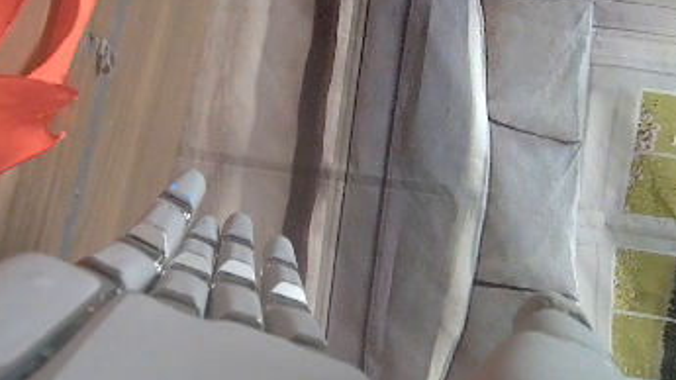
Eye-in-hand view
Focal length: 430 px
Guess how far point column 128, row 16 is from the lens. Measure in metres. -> Close to 0.290m.
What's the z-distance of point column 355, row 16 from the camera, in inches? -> It's roughly 22.4in from the lens.
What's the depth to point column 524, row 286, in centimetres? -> 55.7cm, roughly.
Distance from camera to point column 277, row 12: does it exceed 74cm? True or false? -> False.
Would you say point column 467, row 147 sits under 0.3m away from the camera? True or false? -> False.
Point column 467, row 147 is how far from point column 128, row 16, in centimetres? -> ~40.5cm
